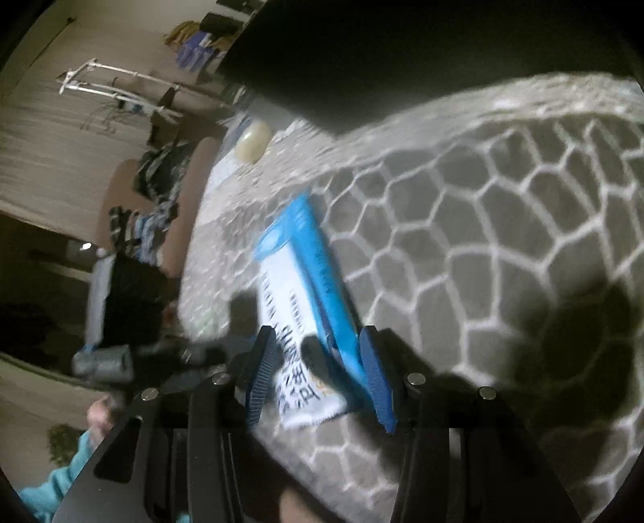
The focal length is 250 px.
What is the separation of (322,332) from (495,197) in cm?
11.5

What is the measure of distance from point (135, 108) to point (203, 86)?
2.400 ft

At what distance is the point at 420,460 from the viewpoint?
0.145 ft

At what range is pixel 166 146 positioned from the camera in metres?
1.041

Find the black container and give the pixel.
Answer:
[423,52]

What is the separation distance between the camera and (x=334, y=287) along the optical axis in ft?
0.486

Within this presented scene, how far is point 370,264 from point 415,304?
3.8cm

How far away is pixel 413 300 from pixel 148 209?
149.8cm

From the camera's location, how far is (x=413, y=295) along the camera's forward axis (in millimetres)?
116

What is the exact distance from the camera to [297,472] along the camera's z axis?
0.141 m

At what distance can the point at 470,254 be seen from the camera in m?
0.097

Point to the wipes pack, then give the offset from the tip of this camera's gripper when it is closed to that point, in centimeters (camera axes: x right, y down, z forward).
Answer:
[306, 306], offset (-0.8, -1.3, 2.1)

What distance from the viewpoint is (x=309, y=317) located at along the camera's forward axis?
0.478 ft

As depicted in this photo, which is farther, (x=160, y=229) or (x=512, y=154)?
(x=160, y=229)

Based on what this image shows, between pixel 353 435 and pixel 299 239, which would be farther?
pixel 299 239

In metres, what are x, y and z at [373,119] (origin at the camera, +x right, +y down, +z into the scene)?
(0.043, -0.112, 0.160)

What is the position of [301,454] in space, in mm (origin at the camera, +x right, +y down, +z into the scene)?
(-11, 137, 144)

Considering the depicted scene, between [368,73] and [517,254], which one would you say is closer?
[517,254]

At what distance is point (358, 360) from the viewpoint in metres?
0.123
